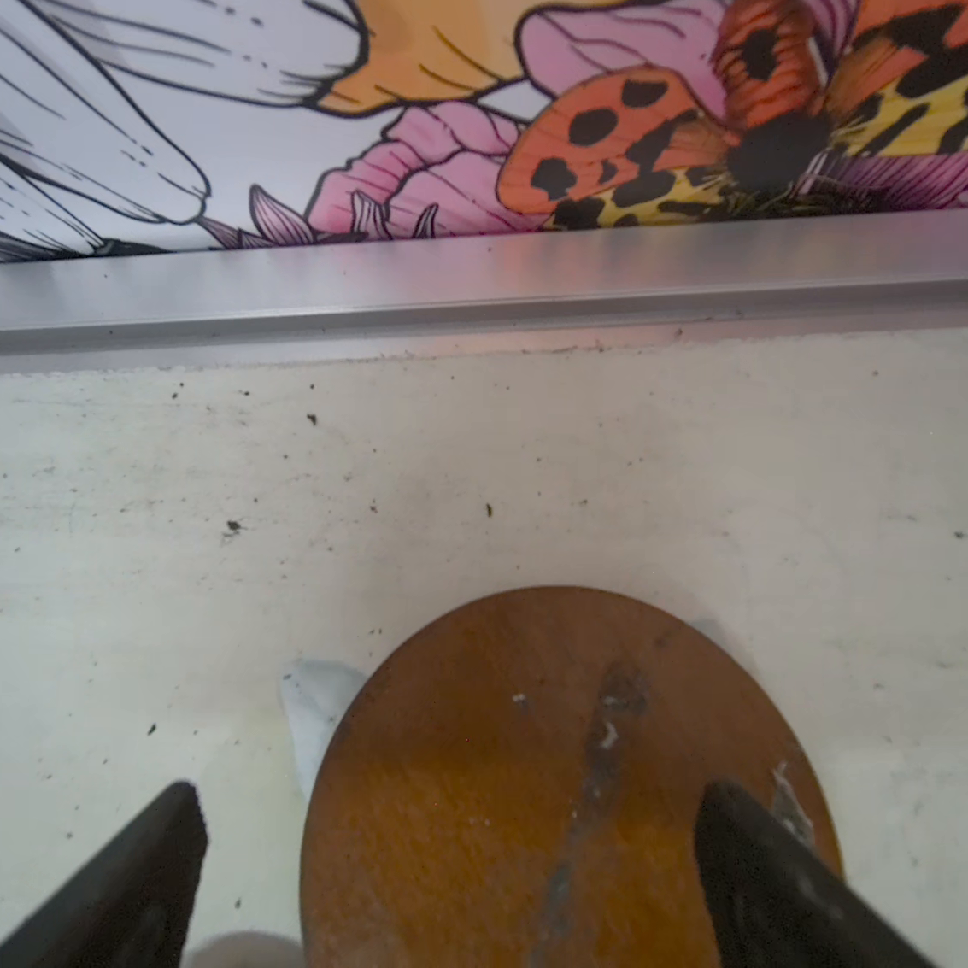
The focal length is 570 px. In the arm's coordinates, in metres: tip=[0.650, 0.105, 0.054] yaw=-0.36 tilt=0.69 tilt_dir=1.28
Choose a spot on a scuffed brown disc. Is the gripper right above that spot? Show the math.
Scuffed brown disc: pixel (537, 735)
Where the gripper would land: (452, 769)
Gap right in the picture ≈ 0.018 m
Gap up in the picture ≈ 0.006 m
Picture right, in the arm's axes = (cos(yaw), sin(yaw)) = (cos(-0.36), sin(-0.36)) = (0.936, -0.352)
Picture up, in the arm's axes = (-sin(yaw), cos(yaw)) = (0.352, 0.936)
Move = gap right × picture right + gap up × picture up = 0.018 × (0.936, -0.352) + 0.006 × (0.352, 0.936) = (0.019, -0.001) m
Target = tip + move = (0.650, 0.105) + (0.019, -0.001) = (0.669, 0.104) m
Distance to move = √(0.019² + (-0.001)²) = 0.019 m
Lined up (within 0.02 m)? 0.019 < 0.02, so yes
